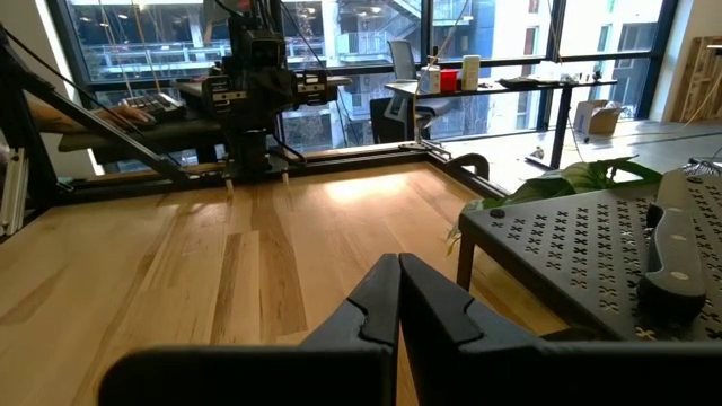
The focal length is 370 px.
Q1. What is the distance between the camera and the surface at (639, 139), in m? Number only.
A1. 4.094

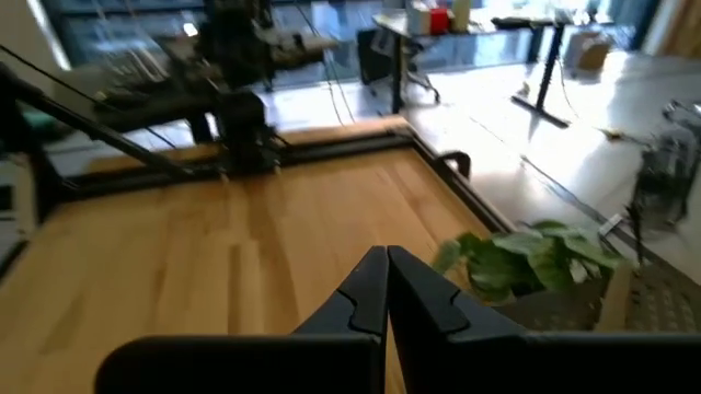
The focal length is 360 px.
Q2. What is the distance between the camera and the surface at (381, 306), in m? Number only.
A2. 0.067

